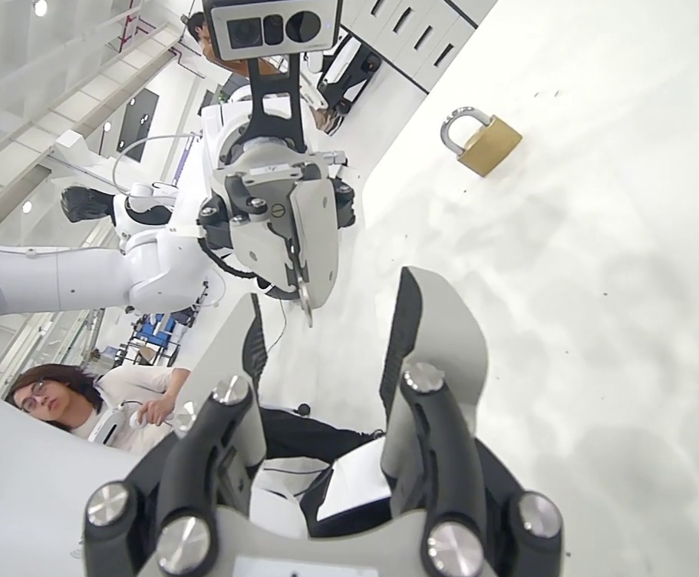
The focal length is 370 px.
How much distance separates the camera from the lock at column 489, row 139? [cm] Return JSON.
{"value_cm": 36.5}
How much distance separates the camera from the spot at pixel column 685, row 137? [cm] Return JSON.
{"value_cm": 23.6}
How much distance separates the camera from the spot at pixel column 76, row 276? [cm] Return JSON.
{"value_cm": 46.0}
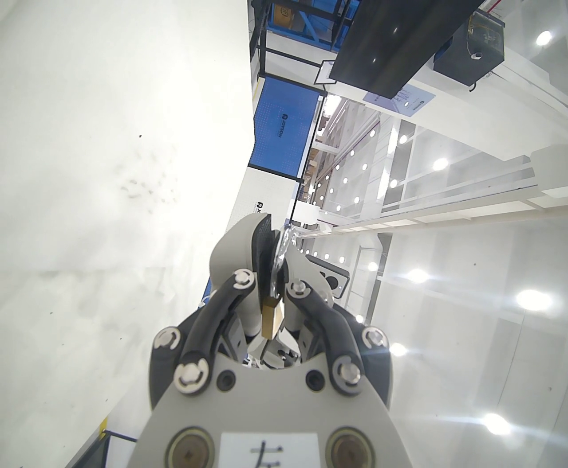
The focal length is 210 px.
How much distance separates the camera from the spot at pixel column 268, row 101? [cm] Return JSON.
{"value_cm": 333.2}
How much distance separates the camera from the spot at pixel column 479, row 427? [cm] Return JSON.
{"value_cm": 388.4}
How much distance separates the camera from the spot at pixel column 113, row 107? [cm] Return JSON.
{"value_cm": 12.5}
